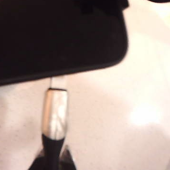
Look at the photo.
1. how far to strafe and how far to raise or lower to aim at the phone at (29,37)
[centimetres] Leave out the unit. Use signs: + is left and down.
(+0.8, -5.0)
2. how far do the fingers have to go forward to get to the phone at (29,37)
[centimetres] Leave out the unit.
1.1
